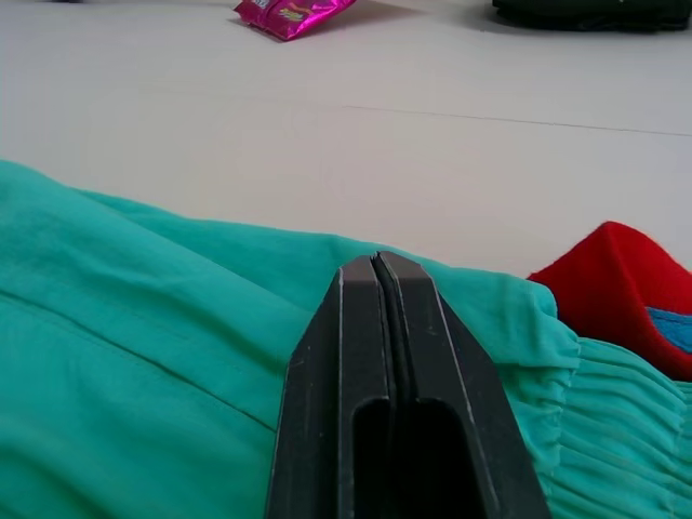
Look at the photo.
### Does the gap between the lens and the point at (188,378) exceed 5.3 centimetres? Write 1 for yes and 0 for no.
1

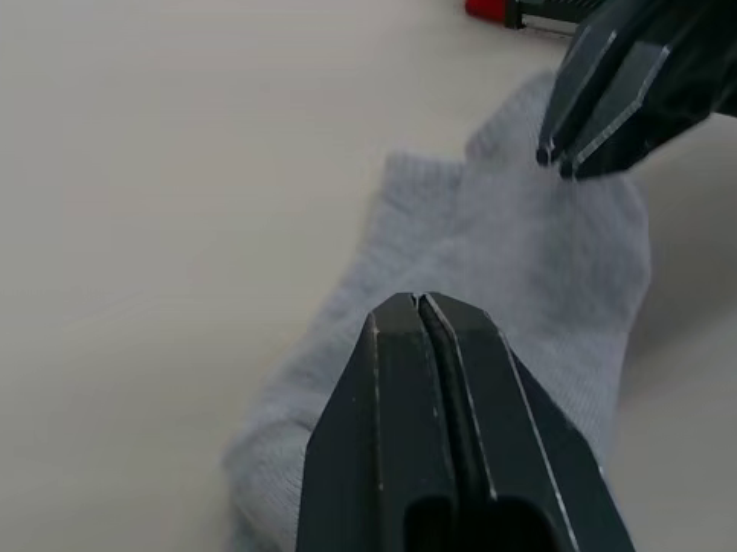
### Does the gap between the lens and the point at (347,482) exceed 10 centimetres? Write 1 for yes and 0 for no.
0

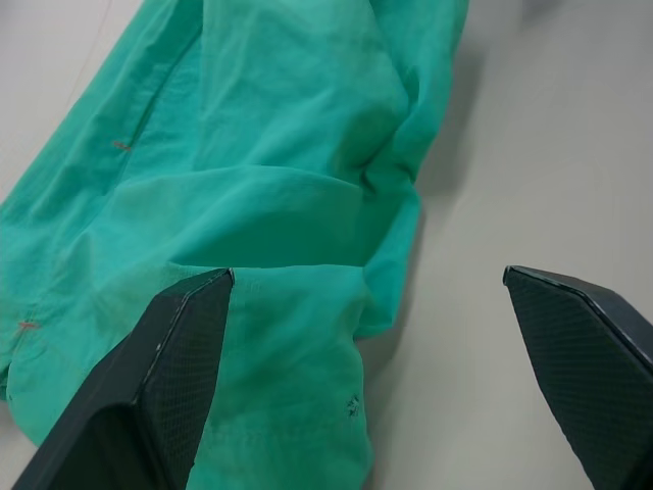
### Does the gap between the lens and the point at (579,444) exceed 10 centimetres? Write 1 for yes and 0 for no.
0

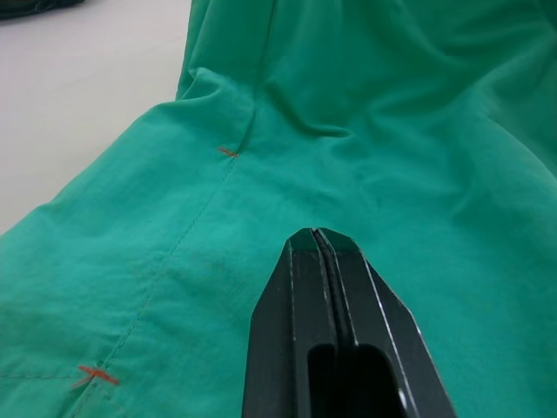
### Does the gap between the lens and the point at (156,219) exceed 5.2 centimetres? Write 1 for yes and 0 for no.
1

